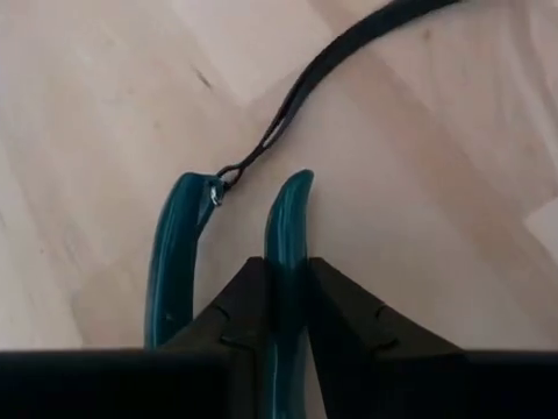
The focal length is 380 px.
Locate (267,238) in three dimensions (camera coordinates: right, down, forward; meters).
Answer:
(-0.003, 0.008, 0.110)

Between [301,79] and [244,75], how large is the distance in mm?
21

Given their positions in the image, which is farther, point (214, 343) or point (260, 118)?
point (260, 118)

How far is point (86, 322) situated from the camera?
0.13 m

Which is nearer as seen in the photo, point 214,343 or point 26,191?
point 214,343

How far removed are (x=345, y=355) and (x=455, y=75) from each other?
0.09 metres

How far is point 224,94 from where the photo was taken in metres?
0.13

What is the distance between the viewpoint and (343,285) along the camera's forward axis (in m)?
0.09

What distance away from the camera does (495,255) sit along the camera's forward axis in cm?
10.7

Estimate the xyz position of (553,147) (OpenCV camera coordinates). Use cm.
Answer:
(7.6, -1.7, 10.9)

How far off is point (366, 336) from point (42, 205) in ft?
0.45

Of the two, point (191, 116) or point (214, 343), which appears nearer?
point (214, 343)

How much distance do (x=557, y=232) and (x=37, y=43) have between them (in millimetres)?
204

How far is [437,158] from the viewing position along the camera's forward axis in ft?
0.38

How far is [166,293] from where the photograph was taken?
10.3 cm

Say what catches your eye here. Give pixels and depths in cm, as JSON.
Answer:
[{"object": "shears", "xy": [285, 250], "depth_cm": 10.6}]

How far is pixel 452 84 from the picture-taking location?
0.386 ft

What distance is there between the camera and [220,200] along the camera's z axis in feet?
0.40
